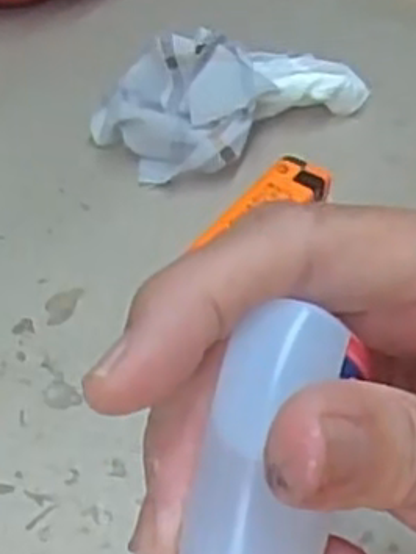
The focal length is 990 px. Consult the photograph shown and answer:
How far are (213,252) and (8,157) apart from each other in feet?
0.853

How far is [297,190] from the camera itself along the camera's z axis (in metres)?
0.378

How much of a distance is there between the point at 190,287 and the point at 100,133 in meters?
0.253

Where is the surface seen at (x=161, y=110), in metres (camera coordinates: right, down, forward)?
(-0.019, -0.067, 0.401)

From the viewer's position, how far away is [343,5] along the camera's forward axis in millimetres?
502

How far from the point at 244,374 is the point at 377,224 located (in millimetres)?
35

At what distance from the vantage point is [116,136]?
403 millimetres

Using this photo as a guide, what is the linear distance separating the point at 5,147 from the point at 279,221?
10.43 inches

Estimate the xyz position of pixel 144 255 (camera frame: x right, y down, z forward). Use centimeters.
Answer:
(-2.4, -0.8, 36.6)

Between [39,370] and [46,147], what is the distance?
0.391 feet

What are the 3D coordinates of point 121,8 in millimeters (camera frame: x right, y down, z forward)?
(-44, -134, 497)

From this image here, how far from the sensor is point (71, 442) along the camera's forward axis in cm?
30.9

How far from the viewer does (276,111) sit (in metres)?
0.413

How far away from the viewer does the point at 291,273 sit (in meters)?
0.170

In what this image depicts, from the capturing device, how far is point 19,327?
34.4 centimetres

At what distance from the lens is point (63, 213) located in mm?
384

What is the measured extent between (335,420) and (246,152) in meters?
0.248

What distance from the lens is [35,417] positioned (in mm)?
316
